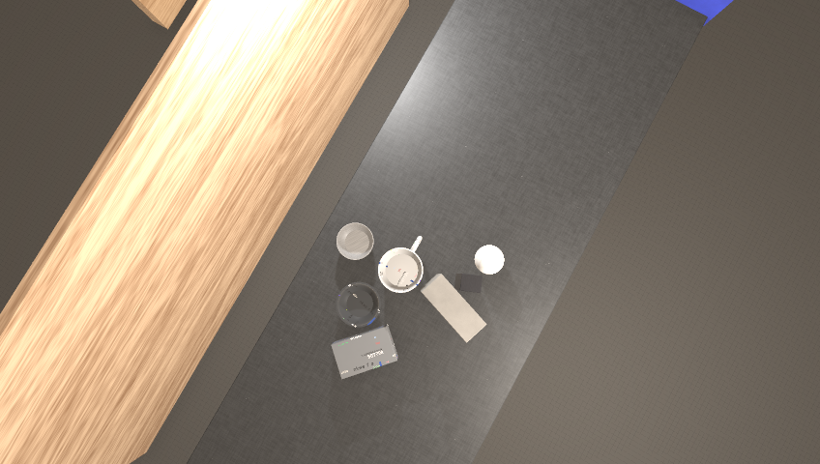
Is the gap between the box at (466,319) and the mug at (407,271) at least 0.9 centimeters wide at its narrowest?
yes
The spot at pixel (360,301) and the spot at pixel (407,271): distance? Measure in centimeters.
13.0 centimeters
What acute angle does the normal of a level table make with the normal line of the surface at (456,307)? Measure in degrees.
0°
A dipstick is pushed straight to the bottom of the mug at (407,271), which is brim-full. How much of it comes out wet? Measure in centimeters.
9.5 centimeters
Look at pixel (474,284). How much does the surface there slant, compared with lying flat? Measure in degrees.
0°
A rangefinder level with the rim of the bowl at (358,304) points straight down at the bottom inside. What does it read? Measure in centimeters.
2.9 centimeters
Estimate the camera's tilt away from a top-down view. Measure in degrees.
5°
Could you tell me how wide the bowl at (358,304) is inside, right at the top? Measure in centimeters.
9.3 centimeters
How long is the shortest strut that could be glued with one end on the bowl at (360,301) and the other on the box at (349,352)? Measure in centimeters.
1.4 centimeters
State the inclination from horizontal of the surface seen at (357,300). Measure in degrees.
0°
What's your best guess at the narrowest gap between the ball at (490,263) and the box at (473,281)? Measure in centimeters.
1.4 centimeters
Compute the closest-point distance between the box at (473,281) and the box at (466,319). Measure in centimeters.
0.7 centimeters
